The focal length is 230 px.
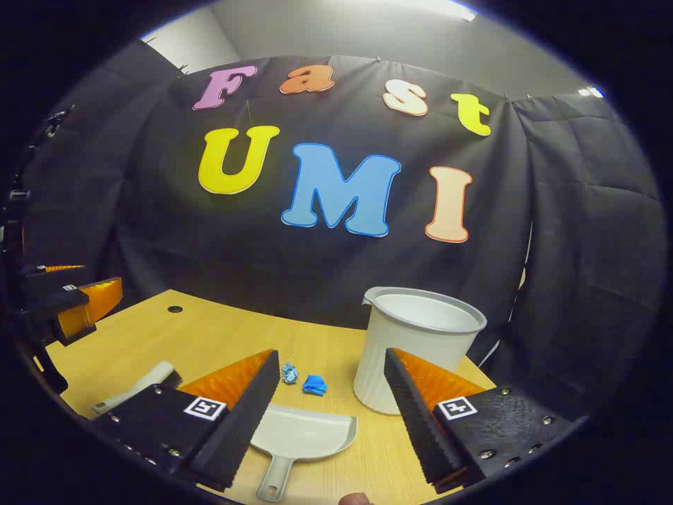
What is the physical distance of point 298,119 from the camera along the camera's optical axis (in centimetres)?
63.4

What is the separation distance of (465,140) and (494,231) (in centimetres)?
40.6

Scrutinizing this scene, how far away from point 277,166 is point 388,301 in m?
0.571

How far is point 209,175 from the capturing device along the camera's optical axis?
0.656 meters

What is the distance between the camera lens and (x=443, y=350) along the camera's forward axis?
0.254 m

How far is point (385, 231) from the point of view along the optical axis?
0.692 meters

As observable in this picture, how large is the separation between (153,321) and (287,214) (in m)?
0.560

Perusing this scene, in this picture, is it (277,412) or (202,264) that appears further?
(202,264)

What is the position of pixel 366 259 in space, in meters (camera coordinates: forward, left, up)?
(0.701, -0.094, -0.026)

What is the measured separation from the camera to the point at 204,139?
0.634m

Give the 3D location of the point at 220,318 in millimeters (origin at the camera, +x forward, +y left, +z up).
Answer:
(595, 356, -229)

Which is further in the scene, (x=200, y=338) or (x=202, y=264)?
(x=202, y=264)

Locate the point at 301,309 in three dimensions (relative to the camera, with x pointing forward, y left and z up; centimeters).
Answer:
(71.8, 11.5, -21.6)

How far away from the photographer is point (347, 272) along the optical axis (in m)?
0.705

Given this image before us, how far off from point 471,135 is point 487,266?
580mm

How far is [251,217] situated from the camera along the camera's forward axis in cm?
67.8

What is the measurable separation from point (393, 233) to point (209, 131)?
80.0 centimetres

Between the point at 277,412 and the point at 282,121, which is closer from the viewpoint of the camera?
the point at 277,412

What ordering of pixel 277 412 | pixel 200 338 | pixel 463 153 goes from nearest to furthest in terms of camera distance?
pixel 277 412, pixel 200 338, pixel 463 153

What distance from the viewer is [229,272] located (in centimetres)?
69.9

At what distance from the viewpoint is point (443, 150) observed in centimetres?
65.0

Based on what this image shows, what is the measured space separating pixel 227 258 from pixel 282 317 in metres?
0.296

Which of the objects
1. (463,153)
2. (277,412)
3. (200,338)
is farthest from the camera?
(463,153)
